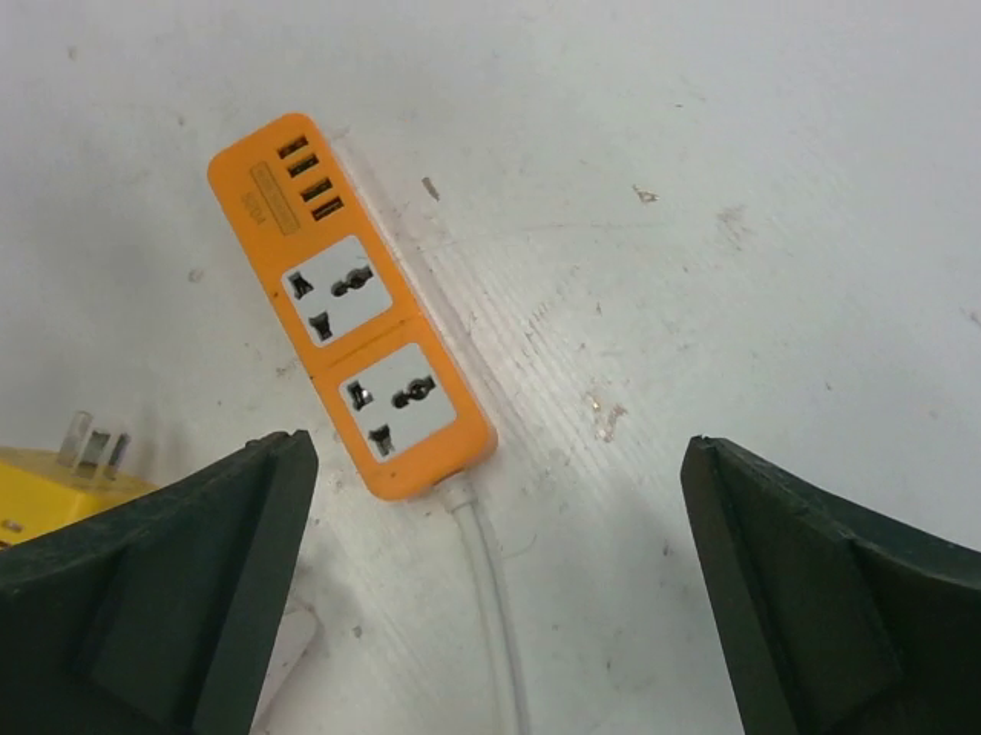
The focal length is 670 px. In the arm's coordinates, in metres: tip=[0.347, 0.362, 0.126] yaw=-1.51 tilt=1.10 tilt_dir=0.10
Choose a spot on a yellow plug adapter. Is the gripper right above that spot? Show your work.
Yellow plug adapter: pixel (11, 493)
Where the gripper would land: (524, 477)
Offset right in the image ~ -0.165 m
Offset up in the image ~ -0.008 m
Image right, in the arm's axes = (cos(yaw), sin(yaw)) = (cos(-1.51), sin(-1.51)) = (0.061, -0.998)
Image up, in the arm's axes = (-sin(yaw), cos(yaw)) = (0.998, 0.061)
Move = offset right * image right + offset up * image up = -0.165 * (0.061, -0.998) + (-0.008) * (0.998, 0.061) = (-0.018, 0.164) m
Target = tip + move = (0.347, 0.362) + (-0.018, 0.164) = (0.329, 0.526) m
Distance to move = sqrt((-0.018)**2 + 0.164**2) = 0.165 m
Lined up (within 0.02 m)? 0.165 >= 0.02, so no
